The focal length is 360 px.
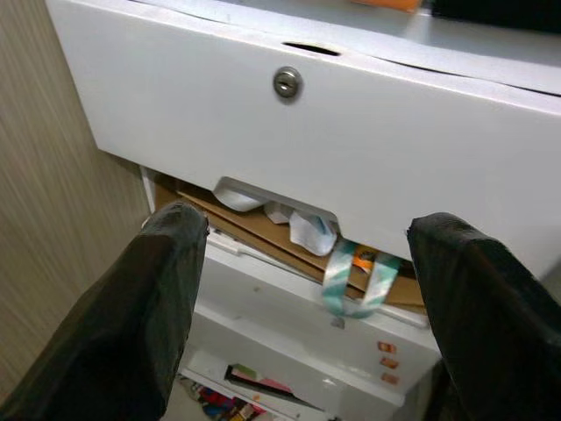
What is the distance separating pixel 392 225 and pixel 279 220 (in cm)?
13.3

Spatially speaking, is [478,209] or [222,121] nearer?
[478,209]

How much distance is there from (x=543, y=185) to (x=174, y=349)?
8.97 inches

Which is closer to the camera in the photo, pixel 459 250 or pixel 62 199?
pixel 459 250

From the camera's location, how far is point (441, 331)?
0.280 ft

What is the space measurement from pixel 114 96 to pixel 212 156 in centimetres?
9.8

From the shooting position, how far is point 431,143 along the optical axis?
0.220 m

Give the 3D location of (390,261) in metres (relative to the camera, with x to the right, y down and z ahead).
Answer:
(0.104, 0.050, 0.344)

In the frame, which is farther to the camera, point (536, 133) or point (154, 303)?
point (536, 133)

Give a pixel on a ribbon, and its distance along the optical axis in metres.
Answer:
[351,277], 0.368 metres

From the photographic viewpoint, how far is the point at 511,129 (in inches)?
7.81

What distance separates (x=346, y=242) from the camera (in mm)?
353

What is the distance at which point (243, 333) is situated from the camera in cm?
52.4

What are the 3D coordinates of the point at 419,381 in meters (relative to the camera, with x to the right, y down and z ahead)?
(0.171, 0.214, 0.448)

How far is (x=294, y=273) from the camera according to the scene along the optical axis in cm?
41.3

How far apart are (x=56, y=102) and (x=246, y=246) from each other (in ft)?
0.771

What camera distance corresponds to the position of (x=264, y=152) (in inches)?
10.92

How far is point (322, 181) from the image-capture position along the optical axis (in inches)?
10.75
